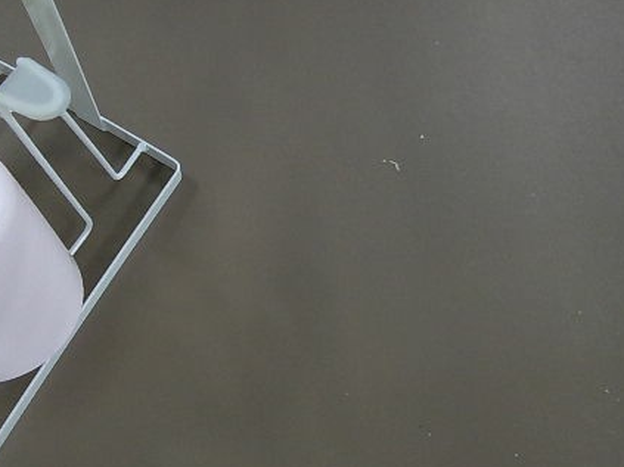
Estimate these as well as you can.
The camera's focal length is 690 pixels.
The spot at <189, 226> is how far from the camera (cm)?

Approximately 39.2 centimetres.

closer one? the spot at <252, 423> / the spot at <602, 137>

The spot at <252, 423>.

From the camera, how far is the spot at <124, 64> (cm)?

Approximately 41.8 centimetres.

